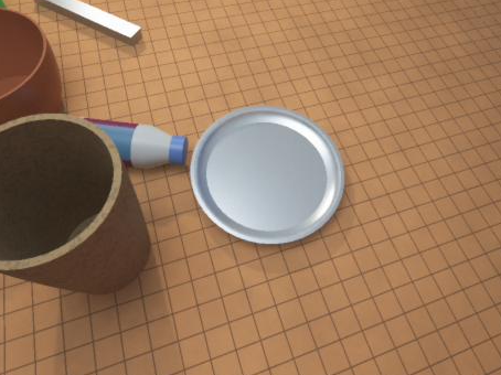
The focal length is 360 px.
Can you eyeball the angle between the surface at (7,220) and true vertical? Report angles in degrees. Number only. 3
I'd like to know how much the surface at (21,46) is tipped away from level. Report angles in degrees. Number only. 77
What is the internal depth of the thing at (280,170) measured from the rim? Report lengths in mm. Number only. 11
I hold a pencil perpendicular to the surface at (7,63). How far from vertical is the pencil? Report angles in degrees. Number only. 69
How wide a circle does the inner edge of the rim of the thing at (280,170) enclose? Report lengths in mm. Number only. 154
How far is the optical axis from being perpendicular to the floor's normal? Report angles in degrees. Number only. 66
